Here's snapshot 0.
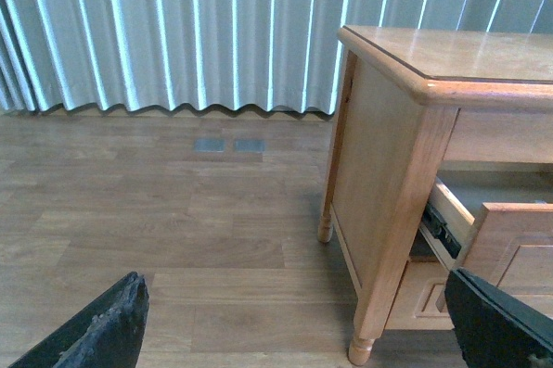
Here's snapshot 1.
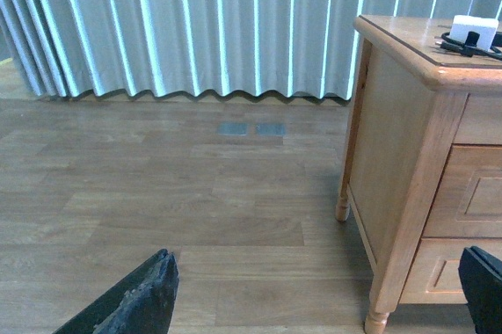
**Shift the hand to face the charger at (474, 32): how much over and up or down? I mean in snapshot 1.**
Needs 20.9 centimetres right and 2.8 centimetres up to point at the charger at (474, 32).

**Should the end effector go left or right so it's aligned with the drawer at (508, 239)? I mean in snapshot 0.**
Should be right.

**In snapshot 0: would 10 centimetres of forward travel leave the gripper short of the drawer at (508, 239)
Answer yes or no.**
yes

